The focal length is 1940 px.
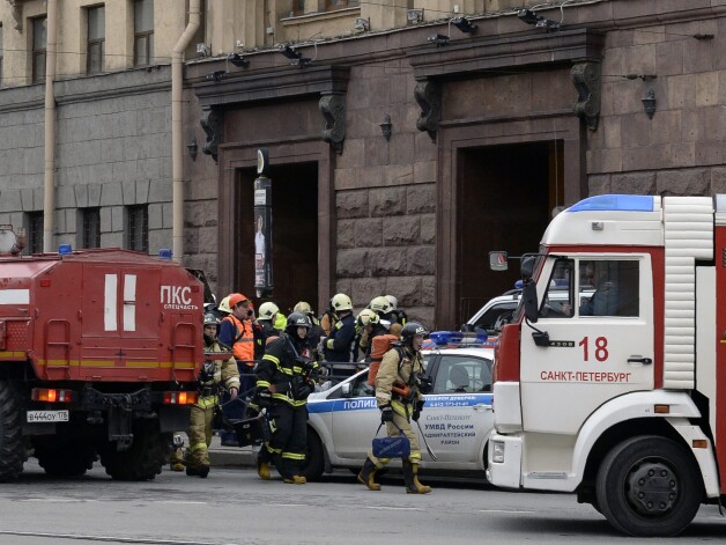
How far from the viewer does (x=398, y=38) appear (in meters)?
30.6

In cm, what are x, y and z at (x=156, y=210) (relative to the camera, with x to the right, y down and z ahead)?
(-378, -114, 3547)

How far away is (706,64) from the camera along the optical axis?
1024 inches

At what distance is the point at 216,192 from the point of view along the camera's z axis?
34.5m

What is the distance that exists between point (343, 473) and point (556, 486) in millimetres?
6987

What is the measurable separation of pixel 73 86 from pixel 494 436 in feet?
76.9

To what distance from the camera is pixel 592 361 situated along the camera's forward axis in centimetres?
1476

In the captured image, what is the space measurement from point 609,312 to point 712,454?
131cm

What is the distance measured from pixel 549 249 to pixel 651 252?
31.4 inches

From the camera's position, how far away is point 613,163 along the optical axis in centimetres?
2737

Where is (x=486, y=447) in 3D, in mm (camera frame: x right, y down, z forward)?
(1198, 1698, 18827)

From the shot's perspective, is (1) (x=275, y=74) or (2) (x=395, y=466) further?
(1) (x=275, y=74)

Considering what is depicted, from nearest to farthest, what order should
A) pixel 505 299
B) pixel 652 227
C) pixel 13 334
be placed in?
pixel 652 227 < pixel 13 334 < pixel 505 299

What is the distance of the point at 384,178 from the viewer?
3106cm

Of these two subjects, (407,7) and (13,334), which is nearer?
(13,334)

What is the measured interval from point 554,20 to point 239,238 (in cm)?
856

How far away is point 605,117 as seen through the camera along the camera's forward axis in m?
27.5

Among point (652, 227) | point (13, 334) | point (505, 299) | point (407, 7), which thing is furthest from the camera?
point (407, 7)

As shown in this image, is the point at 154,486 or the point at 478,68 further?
the point at 478,68

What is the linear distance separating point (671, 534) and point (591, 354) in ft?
4.83

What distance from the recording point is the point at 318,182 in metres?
33.0

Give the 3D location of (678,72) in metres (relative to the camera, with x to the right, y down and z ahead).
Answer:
(4.29, -2.72, 26.36)

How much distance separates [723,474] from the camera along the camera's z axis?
14.4 meters
